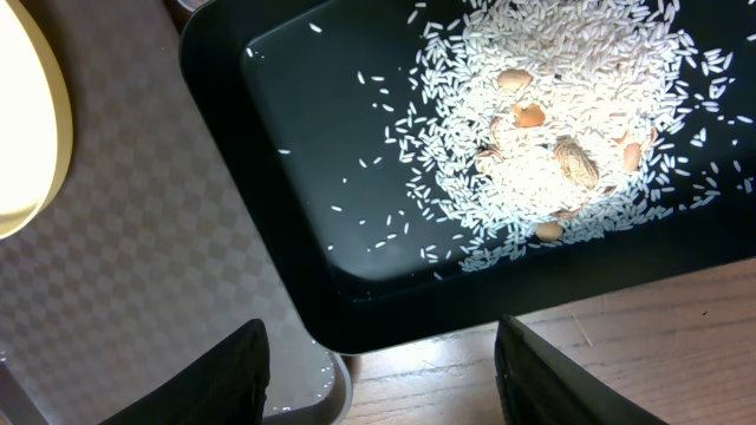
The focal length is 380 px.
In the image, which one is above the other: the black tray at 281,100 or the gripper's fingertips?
The black tray at 281,100

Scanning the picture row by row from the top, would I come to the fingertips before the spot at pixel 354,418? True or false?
True

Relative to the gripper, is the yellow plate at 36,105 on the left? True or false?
True

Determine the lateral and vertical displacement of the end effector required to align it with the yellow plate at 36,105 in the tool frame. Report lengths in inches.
Left by 8.5 in, up by 1.3 in

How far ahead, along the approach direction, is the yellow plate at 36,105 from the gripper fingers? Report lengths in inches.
About 6.8 in

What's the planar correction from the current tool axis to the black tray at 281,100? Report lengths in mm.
Left by 53 mm, up by 38 mm

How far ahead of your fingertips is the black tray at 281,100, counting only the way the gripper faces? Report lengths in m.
About 0.148 m

